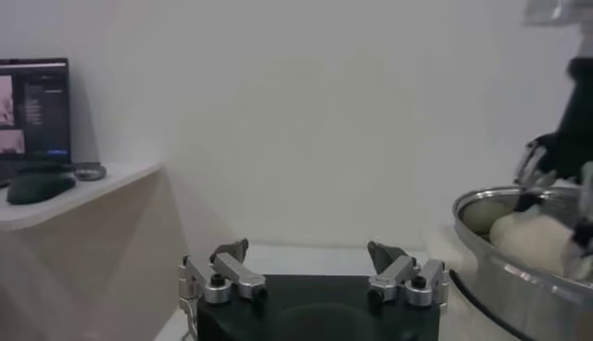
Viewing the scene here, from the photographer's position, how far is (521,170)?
33.5 cm

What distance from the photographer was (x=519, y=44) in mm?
581

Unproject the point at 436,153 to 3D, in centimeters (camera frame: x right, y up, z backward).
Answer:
(29.9, 4.0, -65.3)

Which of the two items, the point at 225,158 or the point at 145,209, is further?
the point at 145,209

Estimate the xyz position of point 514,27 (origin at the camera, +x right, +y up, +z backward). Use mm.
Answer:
(413, 275, -575)

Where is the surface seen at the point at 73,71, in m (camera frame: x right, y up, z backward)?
(-0.560, 0.249, -0.752)

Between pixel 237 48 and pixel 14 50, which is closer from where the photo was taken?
pixel 237 48

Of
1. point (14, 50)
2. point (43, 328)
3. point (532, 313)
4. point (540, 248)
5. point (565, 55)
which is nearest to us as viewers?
point (532, 313)

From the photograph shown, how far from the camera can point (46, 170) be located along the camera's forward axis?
23.81 inches

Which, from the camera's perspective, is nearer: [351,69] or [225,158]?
[351,69]

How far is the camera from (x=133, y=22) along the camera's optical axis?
0.697 metres

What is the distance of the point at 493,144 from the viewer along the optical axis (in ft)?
2.067

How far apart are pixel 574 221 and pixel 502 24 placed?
1.265ft

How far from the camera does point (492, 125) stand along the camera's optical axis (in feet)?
2.043

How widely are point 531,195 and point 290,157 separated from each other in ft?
1.486

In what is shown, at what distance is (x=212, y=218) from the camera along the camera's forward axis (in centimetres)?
78.2

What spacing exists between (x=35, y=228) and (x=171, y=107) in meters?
0.595

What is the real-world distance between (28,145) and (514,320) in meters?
1.025

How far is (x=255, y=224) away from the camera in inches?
30.06

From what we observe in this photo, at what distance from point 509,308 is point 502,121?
464 mm

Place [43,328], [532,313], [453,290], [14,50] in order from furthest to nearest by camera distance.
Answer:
1. [43,328]
2. [14,50]
3. [453,290]
4. [532,313]

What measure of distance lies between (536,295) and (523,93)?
496 mm

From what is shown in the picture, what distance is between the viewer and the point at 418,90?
2.068 ft
